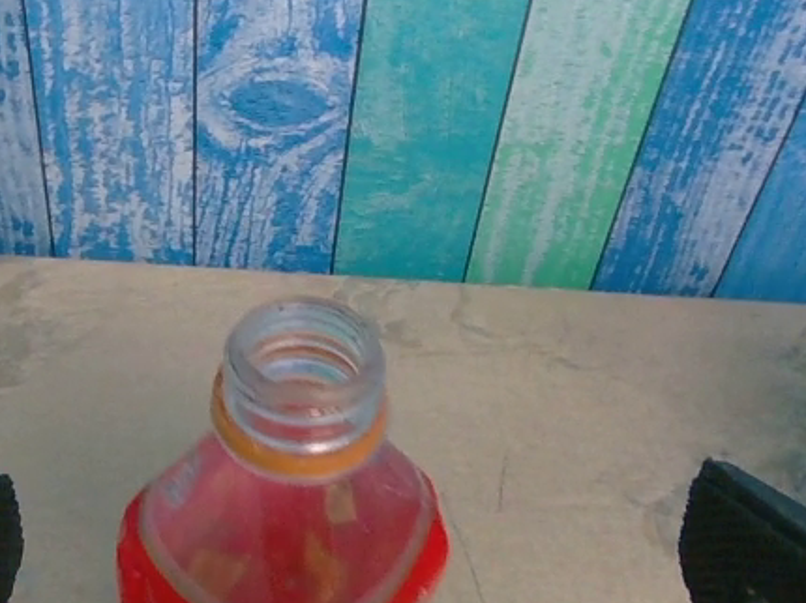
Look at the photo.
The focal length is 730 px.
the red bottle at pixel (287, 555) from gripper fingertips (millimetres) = 40
